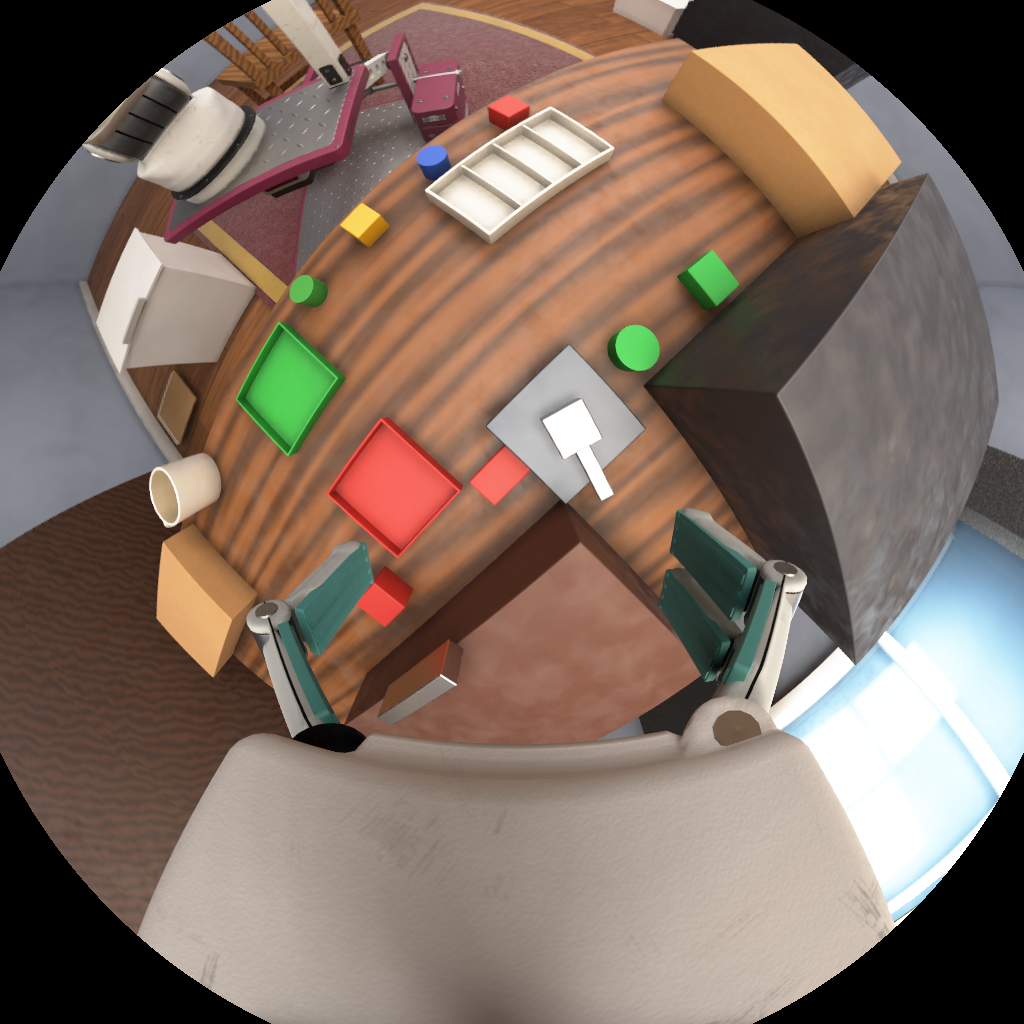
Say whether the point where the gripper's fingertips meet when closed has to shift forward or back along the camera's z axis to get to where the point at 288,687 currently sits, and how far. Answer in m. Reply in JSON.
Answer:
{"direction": "back", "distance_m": 0.072}

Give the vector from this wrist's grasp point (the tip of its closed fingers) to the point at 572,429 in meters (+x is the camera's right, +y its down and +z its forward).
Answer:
(0.054, -0.097, 0.179)

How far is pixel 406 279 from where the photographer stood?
30.3 cm

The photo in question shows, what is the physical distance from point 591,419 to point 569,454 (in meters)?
0.04

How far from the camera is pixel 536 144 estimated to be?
23.0 centimetres

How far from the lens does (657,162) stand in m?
0.23

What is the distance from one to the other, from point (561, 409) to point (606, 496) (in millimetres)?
99

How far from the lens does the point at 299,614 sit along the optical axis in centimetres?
8.3

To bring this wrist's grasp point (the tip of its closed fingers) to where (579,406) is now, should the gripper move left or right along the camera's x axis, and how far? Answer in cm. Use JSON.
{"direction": "right", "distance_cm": 6.0}

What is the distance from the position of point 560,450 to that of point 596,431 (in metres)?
0.04

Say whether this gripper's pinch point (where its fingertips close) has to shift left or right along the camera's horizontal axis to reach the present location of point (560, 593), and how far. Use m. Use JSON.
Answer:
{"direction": "right", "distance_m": 0.041}

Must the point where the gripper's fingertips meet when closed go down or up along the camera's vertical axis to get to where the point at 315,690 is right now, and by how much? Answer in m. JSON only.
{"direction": "down", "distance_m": 0.017}

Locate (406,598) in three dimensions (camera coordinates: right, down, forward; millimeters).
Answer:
(-134, 110, 411)

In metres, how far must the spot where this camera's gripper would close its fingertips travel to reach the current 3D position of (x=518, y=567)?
0.22

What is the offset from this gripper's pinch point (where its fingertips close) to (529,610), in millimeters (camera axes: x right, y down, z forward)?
(13, 70, 175)

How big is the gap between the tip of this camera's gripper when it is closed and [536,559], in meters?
0.20

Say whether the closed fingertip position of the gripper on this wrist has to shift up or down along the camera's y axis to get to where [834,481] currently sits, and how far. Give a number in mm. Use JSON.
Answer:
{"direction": "up", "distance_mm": 40}

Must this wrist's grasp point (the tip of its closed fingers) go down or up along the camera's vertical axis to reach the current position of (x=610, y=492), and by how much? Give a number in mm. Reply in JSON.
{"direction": "up", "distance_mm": 40}

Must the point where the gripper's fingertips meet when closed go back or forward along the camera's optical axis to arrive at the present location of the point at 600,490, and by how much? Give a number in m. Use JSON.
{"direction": "forward", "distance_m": 0.204}

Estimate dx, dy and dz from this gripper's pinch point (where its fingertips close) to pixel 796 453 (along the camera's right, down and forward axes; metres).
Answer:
(0.173, -0.056, 0.028)
